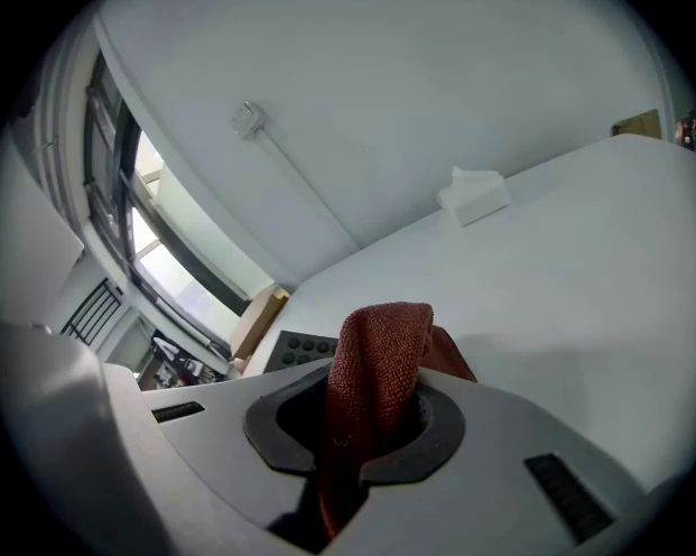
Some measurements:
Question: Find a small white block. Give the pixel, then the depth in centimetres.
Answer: (474, 195), 20 centimetres

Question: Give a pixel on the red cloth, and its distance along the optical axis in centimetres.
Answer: (380, 351), 7 centimetres

